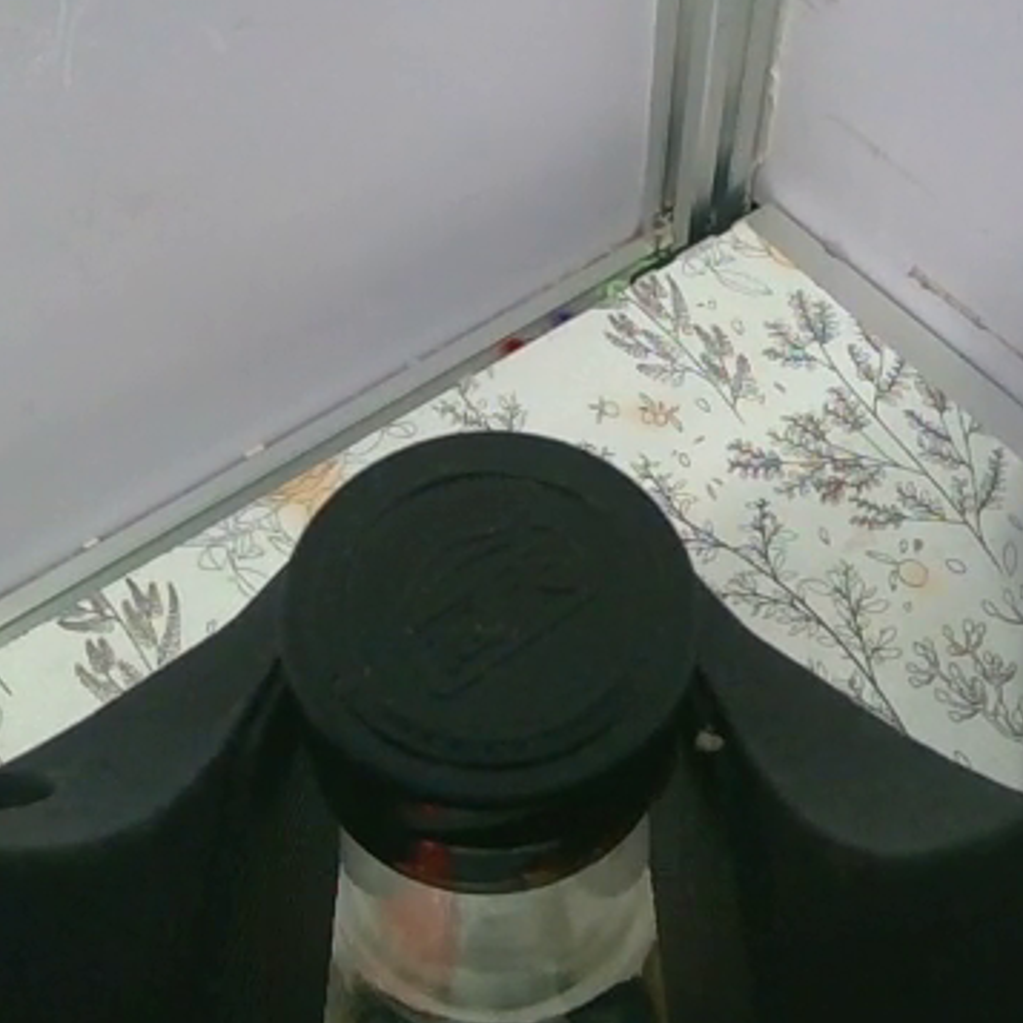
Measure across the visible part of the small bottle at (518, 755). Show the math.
Physical size: about 2.7 cm
Endpoints: (313, 755), (671, 755)
Size in the image = 671 - 313 = 358 px
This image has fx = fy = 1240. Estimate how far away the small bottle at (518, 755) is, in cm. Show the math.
Distance from the camera = focal length * physical size / size in the image = 1240 * 2.7 / 358 = 9.4 cm
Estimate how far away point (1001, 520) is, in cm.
38.1
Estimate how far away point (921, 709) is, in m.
0.344
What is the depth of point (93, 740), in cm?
8.6
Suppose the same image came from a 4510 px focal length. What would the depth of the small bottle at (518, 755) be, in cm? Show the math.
Distance from the camera = focal length * physical size / size in the image = 4510 * 2.7 / 358 = 34.0 cm
